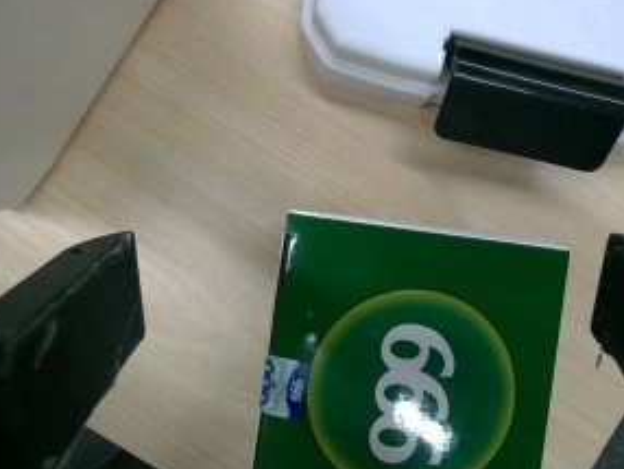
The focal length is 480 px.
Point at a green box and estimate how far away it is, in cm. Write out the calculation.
Pixel: (417, 323)
Opposite edges: (270, 343), (550, 378)
Apparent size = sqrt((550 - 270)^2 + (378 - 343)^2) = 282 px
Actual size: about 7.4 cm
Depth = focal length * actual size / apparent size = 480 * 7.4 / 282 = 12.6 cm
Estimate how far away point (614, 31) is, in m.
0.174
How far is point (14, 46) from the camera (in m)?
0.133
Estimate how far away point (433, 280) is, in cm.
12.2
